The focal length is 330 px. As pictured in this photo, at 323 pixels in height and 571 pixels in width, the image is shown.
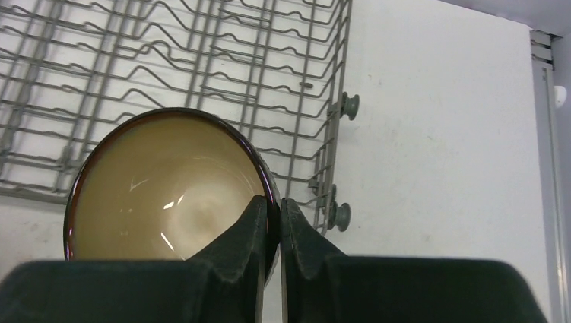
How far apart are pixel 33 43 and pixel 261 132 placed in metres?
0.29

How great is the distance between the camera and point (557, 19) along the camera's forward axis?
546 mm

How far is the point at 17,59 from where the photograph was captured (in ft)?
1.24

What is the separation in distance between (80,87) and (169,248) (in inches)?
12.04

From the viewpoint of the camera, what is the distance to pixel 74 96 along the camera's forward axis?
1.258 ft

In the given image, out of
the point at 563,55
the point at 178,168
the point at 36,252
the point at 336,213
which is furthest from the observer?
the point at 563,55

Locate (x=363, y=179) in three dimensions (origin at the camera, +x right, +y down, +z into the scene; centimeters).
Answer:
(10.1, 2.4, 43.0)

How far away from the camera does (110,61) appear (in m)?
0.40

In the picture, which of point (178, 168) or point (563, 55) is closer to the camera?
point (178, 168)

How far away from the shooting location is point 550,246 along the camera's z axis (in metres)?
0.47

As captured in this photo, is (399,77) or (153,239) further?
(399,77)

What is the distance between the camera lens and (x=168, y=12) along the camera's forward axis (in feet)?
1.42

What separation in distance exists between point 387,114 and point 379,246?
18.0 centimetres

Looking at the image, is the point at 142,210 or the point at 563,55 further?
the point at 563,55

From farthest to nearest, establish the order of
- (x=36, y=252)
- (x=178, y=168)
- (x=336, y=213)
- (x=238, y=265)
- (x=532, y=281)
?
(x=532, y=281) > (x=36, y=252) > (x=336, y=213) > (x=178, y=168) > (x=238, y=265)

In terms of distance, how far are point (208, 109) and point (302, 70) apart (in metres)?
0.14

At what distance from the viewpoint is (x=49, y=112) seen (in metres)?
0.37

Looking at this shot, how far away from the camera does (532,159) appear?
488mm

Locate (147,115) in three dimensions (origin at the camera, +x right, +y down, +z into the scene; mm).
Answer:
(-68, -23, 161)

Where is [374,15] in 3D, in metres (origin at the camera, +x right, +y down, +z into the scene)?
(0.135, -0.221, 0.501)

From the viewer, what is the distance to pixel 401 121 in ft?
1.52

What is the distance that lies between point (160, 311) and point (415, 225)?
442mm
